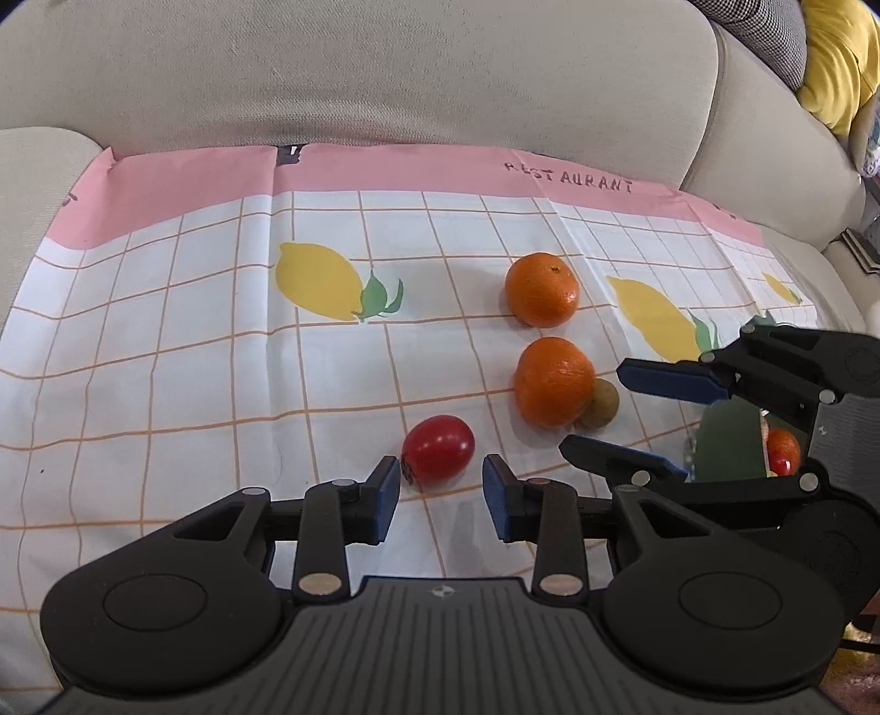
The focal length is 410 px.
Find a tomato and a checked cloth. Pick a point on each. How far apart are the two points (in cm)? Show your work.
Tomato: at (438, 450), depth ≈ 18.1 cm
Checked cloth: at (192, 341), depth ≈ 19.7 cm
Offset across the image ≈ 14.5 cm
Depth offset = 19.7 - 18.1 = 1.6 cm
Straight-line distance = √(offset across the image² + depth offset²) = √(14.5² + 1.6²) = 14.6 cm
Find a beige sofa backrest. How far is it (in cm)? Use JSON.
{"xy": [358, 72], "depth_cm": 30.0}
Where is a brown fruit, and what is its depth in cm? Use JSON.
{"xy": [600, 405], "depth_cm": 21.8}
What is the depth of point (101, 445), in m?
0.155
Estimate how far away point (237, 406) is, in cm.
18.4
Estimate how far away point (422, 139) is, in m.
0.363
